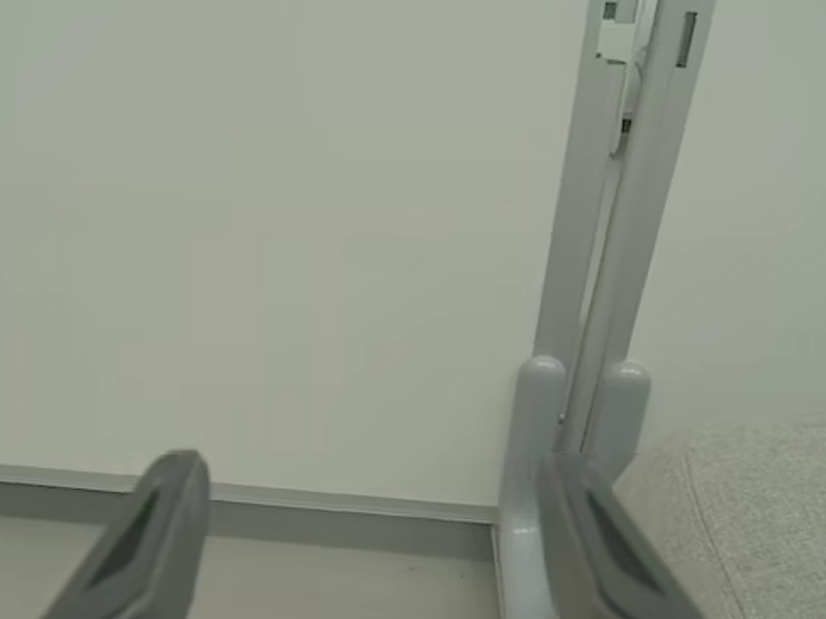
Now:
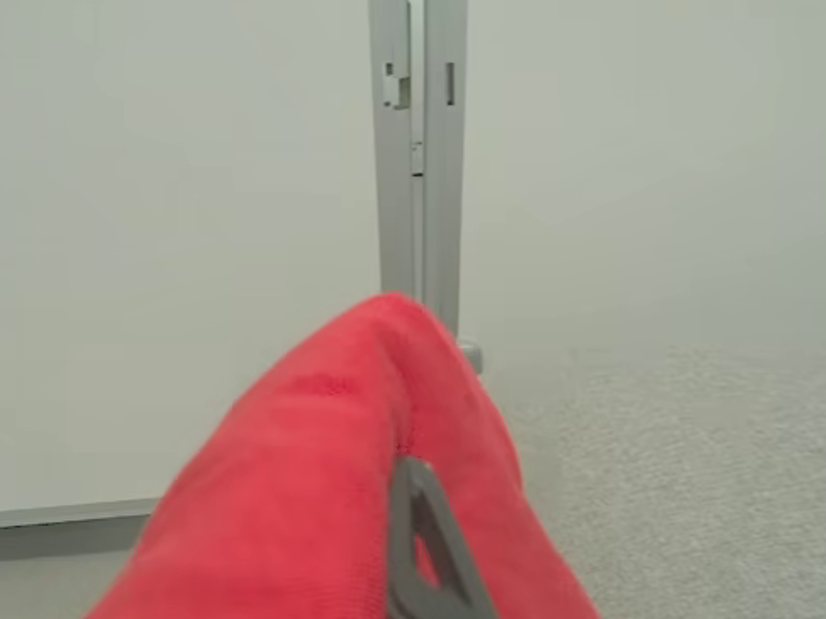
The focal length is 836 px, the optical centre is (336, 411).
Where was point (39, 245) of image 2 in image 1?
[144, 174]
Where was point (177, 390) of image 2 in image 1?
[276, 368]
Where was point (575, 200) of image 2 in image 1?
[813, 213]
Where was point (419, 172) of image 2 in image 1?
[620, 148]
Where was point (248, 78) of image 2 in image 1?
[428, 1]
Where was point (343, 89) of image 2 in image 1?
[545, 29]
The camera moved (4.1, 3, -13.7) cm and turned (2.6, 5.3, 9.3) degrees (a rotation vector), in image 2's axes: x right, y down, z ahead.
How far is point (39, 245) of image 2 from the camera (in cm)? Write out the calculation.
In image 1: (144, 174)
Lens distortion: small
Without the rotation = (144, 174) rotated by (-2.6, -5.3, -9.3) degrees = (30, 249)
Disparity in x = 30 - 39 = -9 px, too small to triangulate
Depth by eye ≈ 76.9 cm
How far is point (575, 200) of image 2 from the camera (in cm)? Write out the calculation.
In image 1: (813, 213)
Lens distortion: small
Without the rotation = (813, 213) rotated by (-2.6, -5.3, -9.3) degrees = (679, 196)
Disparity in x = 679 - 575 = 104 px
Pixels from centre = 679 - 336 = 343 px
Depth = (focal length · move right - pixels from centre · move ahead) / disparity = (836 · 4.1 - 343 · (-13.7)) / 104 = (3427.6 - (-4699.1)) / 104 = 8126.7 / 104 = 78.1 cm
